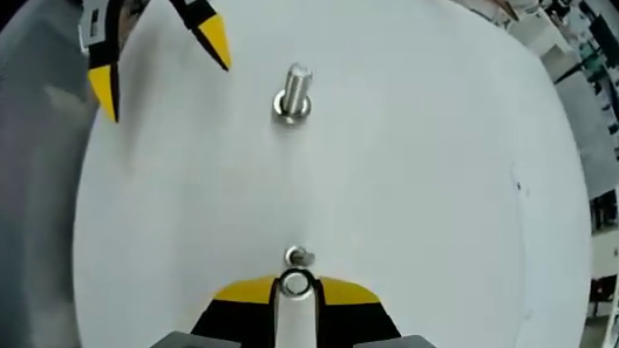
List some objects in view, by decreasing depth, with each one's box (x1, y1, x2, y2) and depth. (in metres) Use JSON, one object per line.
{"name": "silver metal bolt", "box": [273, 63, 313, 124], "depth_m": 0.214}
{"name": "silver metal bolt", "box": [284, 246, 315, 268], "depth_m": 0.193}

